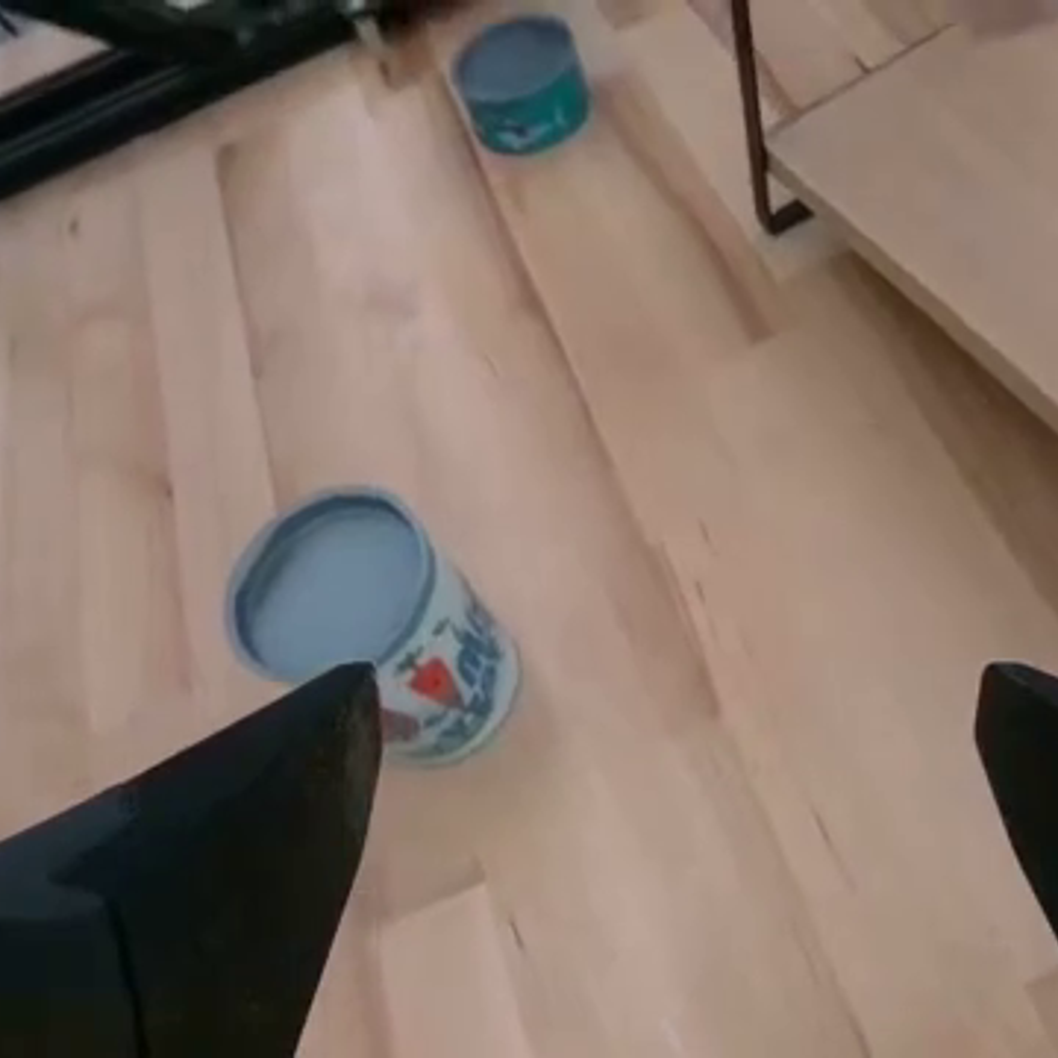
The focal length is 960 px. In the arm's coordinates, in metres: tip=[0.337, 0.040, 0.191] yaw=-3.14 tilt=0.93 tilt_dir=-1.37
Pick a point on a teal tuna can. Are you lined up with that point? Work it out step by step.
Teal tuna can: pixel (524, 89)
Going straight down, the gripper lands at: (821, 950)
Error right in the image ≈ -0.094 m
Error up in the image ≈ 0.377 m
Image right, in the arm's axes = (cos(yaw), sin(yaw)) = (cos(-3.14), sin(-3.14)) = (-1.000, -0.002)
Image up, in the arm's axes = (-sin(yaw), cos(yaw)) = (0.002, -1.000)
Move = error right × image right + error up × image up = -0.094 × (-1.000, -0.002) + 0.377 × (0.002, -1.000) = (0.095, -0.377) m
New position = tip + move = (0.337, 0.040) + (0.095, -0.377) = (0.432, -0.337) m
Distance to move = √(0.095² + (-0.377)²) = 0.389 m
Lined up (within 0.02 m)? 0.389 ≥ 0.02, so no
